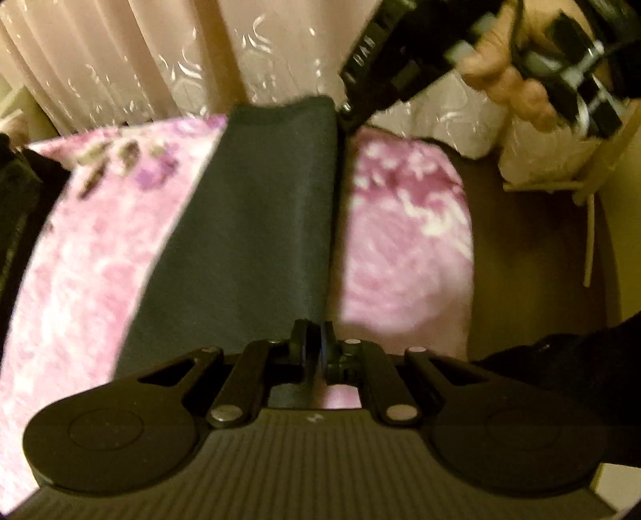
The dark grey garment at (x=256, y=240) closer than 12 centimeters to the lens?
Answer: no
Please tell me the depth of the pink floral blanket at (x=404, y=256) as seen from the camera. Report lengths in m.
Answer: 0.193
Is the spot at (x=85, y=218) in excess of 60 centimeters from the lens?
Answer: no
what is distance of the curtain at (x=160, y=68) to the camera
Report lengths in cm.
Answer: 71.4
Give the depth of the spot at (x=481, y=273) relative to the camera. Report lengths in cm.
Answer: 72.8
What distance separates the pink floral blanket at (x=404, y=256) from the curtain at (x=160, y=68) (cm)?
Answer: 96.8
